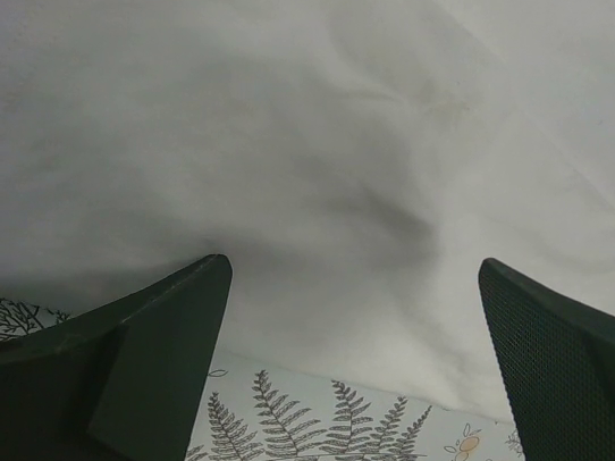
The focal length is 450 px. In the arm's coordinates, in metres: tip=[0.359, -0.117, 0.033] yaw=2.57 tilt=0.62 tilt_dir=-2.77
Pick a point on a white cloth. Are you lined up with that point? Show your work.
White cloth: pixel (361, 118)
Where the gripper would land if lowered straight down: (330, 244)
Gap right in the image ≈ 0.011 m
Gap up in the image ≈ 0.045 m
Image right, in the arm's axes = (cos(yaw), sin(yaw)) = (cos(2.57), sin(2.57)) = (-0.841, 0.541)
Image up, in the arm's axes = (-sin(yaw), cos(yaw)) = (-0.541, -0.841)
Move = gap right × image right + gap up × image up = 0.011 × (-0.841, 0.541) + 0.045 × (-0.541, -0.841) = (-0.034, -0.032) m
New position = tip + move = (0.359, -0.117) + (-0.034, -0.032) = (0.325, -0.149) m
Distance to move = √((-0.034)² + (-0.032)²) = 0.047 m
Lined up (within 0.02 m)? 0.047 ≥ 0.02, so no
